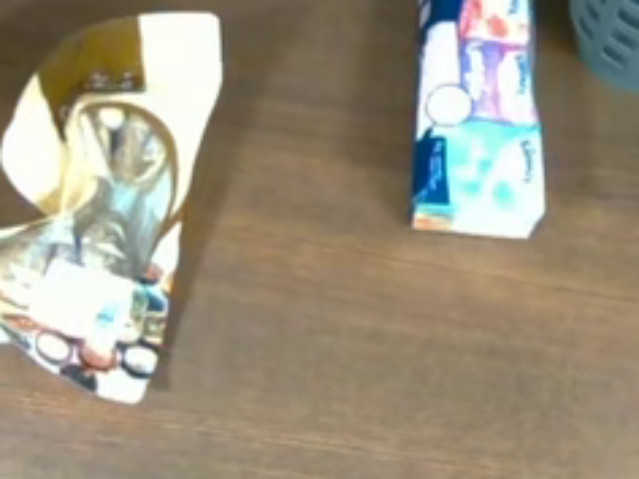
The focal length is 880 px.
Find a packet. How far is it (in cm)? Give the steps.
Position in the image: (55, 288)
Opposite edges: (6, 343), (158, 14)
Size in pixels = √((158 − 6)² + (343 − 14)²) = 362 px
Physical size ≈ 19.4 cm
Depth = focal length × physical size / size in pixels = 880 × 19.4 / 362 = 47.2 cm
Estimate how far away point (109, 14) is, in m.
0.580
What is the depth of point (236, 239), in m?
0.520
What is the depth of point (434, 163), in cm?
48.7
